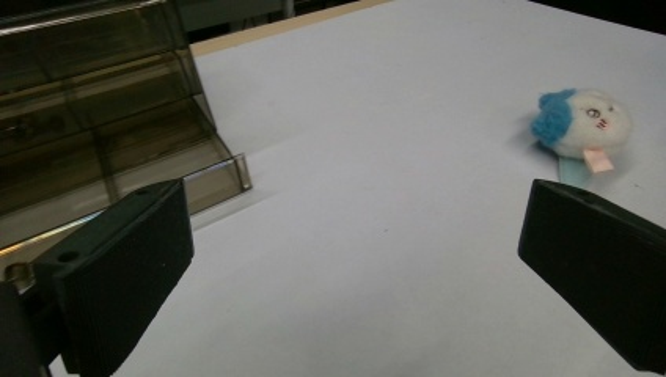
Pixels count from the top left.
Query: Report the point-to-point distance between the spot at pixel column 351, row 22 and the spot at pixel column 616, row 140. In centimeters, please.
Result: ~31.9 cm
Query: Say which is more distant from the camera: the spot at pixel column 360, row 150 or the spot at pixel column 266, row 354.
Result: The spot at pixel column 360, row 150 is the farther one.
Query: Give a pixel on the smoky plastic organizer box, and its distance along the optical axis in centimeters.
Result: column 102, row 118, 22.0 cm
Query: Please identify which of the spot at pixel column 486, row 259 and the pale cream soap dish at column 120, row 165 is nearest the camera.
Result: No pale cream soap dish in view, so I can't say.
